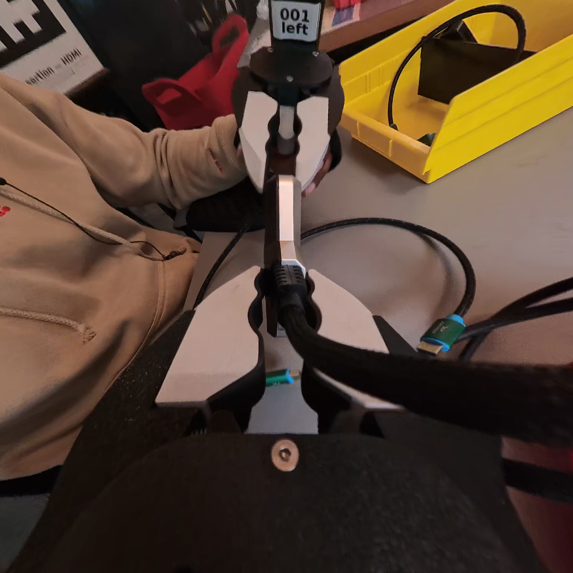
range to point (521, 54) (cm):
27.0
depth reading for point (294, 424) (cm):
21.4
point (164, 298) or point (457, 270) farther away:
point (164, 298)
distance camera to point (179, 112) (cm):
76.2
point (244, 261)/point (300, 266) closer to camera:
point (300, 266)
